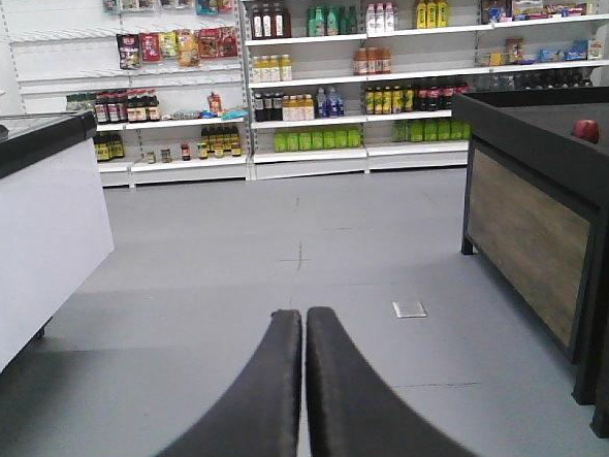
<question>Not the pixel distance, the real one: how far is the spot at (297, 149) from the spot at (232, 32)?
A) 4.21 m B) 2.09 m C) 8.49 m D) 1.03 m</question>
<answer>D</answer>
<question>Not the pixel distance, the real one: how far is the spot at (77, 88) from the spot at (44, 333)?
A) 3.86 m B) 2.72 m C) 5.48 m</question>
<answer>B</answer>
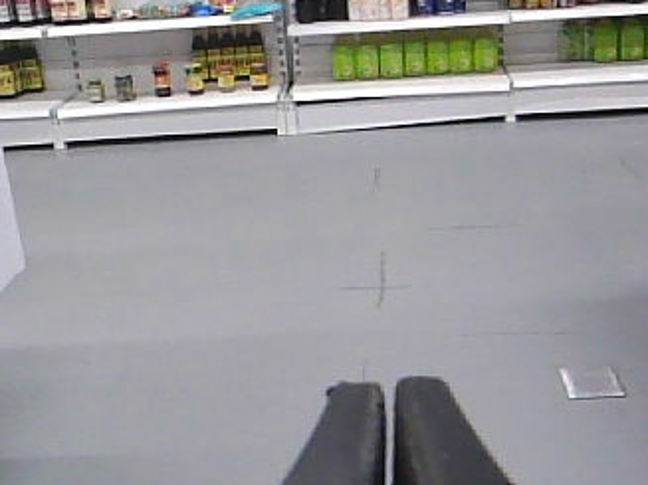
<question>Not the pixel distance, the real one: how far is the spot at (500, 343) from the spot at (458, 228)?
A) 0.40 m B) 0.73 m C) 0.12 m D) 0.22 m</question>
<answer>B</answer>
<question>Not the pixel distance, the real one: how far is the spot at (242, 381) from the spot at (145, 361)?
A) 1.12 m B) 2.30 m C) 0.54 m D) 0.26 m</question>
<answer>D</answer>
